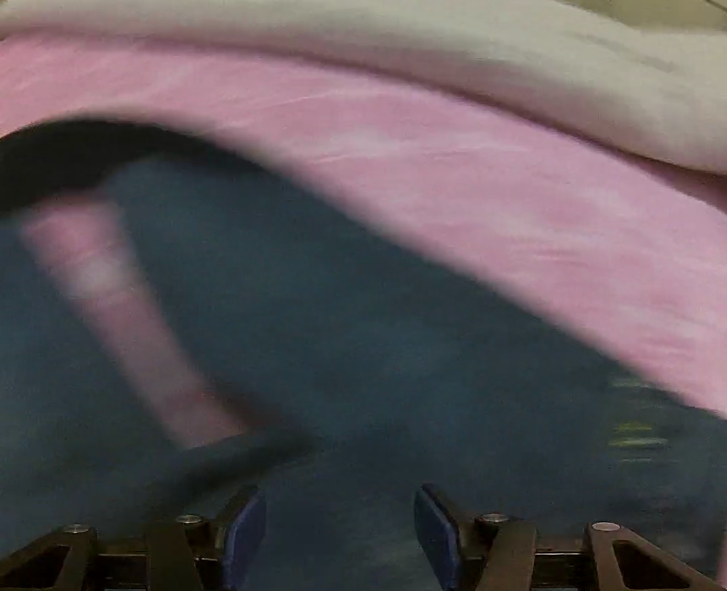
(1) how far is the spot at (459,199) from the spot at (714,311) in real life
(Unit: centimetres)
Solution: 32.3 cm
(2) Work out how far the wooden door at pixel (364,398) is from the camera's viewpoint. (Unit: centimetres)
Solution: not in this picture
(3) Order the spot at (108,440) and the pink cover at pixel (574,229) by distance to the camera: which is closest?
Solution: the spot at (108,440)
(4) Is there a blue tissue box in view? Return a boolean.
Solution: false
